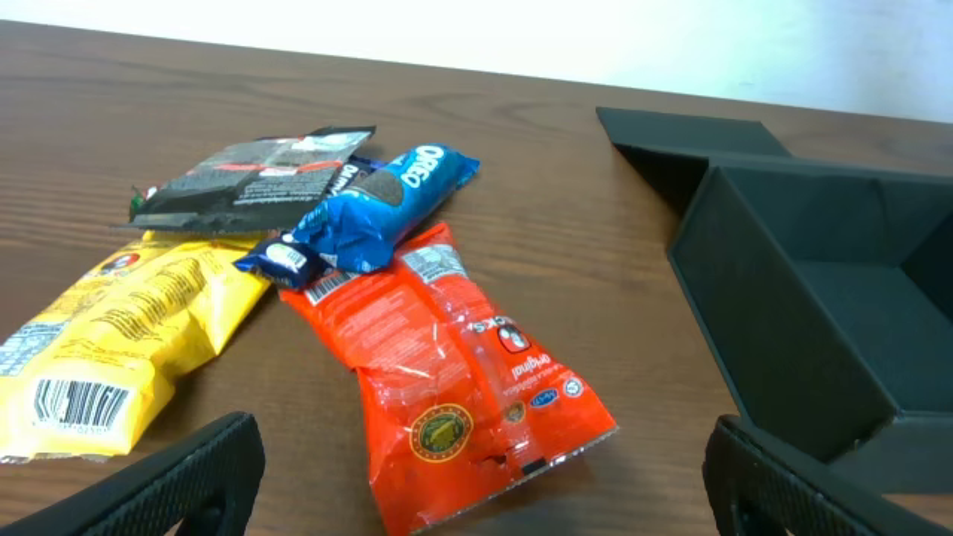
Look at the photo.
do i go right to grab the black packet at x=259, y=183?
no
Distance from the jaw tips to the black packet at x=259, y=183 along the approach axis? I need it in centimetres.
21.8 cm
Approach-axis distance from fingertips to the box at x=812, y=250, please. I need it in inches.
10.5 in
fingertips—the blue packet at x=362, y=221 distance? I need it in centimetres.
17.8 cm
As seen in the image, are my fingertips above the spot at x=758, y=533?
yes
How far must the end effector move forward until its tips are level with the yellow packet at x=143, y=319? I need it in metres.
0.114 m
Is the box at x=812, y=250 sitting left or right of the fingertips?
right
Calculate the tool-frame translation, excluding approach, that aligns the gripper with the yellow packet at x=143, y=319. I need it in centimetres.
left by 15.3 cm / down by 4.4 cm
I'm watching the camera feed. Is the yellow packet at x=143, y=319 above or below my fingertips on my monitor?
above
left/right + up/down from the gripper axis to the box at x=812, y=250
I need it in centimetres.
right by 25.6 cm / down by 7.8 cm
